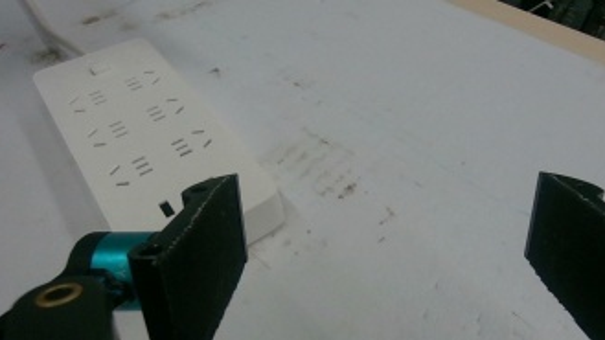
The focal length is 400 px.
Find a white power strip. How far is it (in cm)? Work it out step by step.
Location: (149, 142)
Edge pixels: (90, 185), (216, 119)
Size in the image = √((216 - 90)² + (185 - 119)²) = 142 px
True size ≈ 8.3 cm
Distance = focal length × true size / size in the image = 400 × 8.3 / 142 = 23.4 cm
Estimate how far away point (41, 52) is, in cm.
36.6
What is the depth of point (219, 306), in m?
0.10
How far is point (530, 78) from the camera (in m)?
0.34
